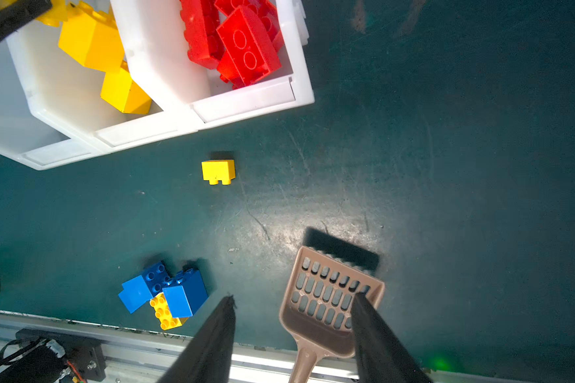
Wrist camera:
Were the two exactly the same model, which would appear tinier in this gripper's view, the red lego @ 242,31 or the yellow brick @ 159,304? the yellow brick
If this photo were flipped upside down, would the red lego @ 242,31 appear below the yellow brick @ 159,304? yes
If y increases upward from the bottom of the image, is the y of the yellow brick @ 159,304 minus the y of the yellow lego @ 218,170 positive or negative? negative
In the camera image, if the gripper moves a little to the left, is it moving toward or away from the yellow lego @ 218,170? toward
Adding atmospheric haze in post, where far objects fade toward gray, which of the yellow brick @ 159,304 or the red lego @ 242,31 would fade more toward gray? the yellow brick
